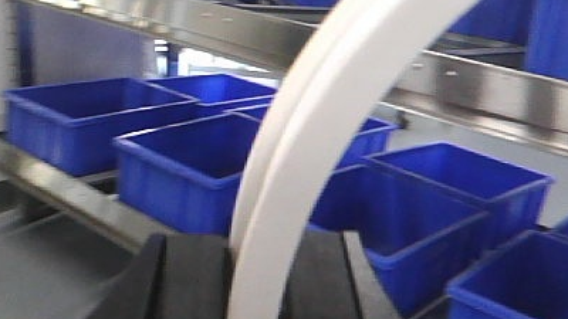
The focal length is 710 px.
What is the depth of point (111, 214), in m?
1.695
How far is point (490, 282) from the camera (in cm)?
138.2
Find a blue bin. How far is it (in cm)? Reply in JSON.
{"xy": [67, 125], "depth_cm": 187.5}
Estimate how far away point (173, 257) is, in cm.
10.2
